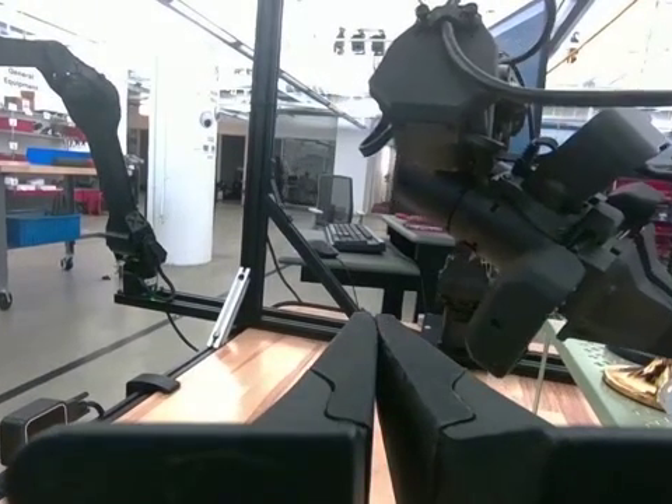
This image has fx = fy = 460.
the surface at 128,231 camera range:
0.80 m
camera-nearest of the surface at 237,20 and the surface at 235,170:
the surface at 237,20
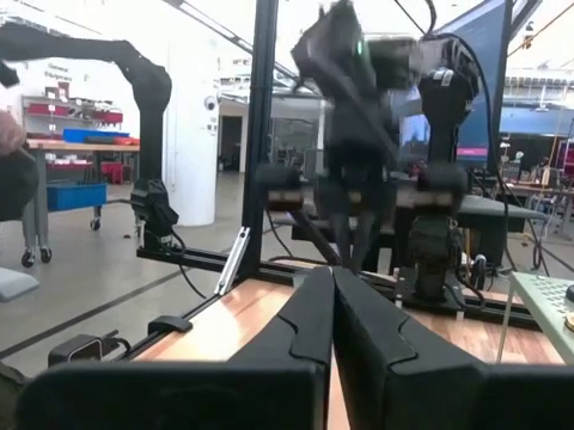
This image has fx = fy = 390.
the surface at 109,341 camera range:
0.46 m
camera-nearest of the surface at 86,215 and the surface at 10,345:
the surface at 10,345
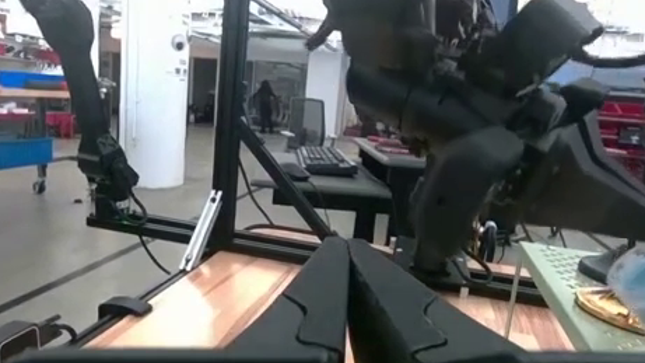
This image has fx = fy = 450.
the surface at 10,59 camera range:
4.44 m
camera-nearest of the surface at 176,65 and the surface at 87,306:
the surface at 87,306
